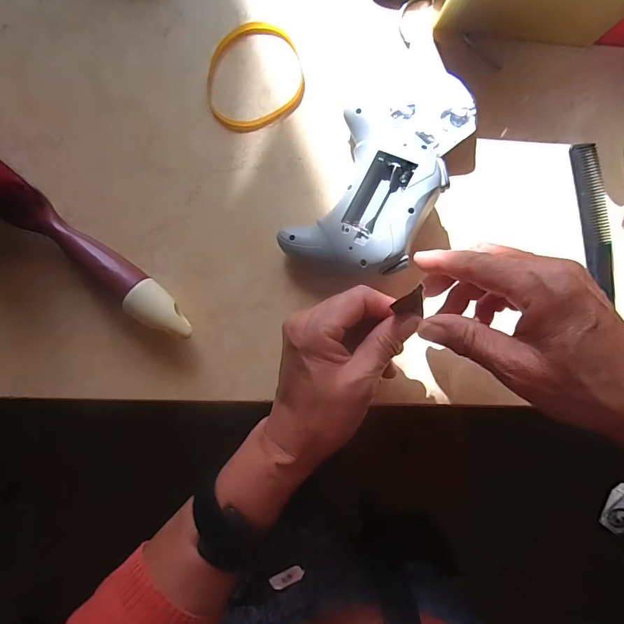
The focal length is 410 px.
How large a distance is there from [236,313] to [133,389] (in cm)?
10.2

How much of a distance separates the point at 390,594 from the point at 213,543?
241mm

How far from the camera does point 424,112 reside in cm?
33.1

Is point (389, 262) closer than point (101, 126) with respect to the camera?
Yes

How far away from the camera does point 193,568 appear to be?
0.853 ft

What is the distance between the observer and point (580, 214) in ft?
1.143

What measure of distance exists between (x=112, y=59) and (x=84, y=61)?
21 mm

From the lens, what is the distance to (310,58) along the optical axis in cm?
33.2

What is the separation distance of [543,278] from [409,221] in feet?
0.348

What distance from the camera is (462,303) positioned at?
0.953ft

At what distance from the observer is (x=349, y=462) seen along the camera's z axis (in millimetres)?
859

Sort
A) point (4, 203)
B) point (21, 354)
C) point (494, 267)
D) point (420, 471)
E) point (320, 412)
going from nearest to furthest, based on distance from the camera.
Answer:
point (494, 267) → point (320, 412) → point (4, 203) → point (21, 354) → point (420, 471)

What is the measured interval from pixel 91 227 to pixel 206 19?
0.625ft

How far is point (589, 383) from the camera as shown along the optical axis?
0.658 ft

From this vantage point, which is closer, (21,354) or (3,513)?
(21,354)

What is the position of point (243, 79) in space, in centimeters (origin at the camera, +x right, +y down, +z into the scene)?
(-5.5, -18.8, 33.0)

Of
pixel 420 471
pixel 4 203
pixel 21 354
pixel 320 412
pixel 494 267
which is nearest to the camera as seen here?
pixel 494 267

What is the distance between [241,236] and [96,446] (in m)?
0.970

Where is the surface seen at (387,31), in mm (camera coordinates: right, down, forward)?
(62, -233, 337)

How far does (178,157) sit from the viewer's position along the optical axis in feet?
1.092

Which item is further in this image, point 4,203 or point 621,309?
point 621,309

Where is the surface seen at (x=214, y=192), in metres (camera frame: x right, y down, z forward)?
(-0.080, -0.098, 0.333)

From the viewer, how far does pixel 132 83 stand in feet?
1.078
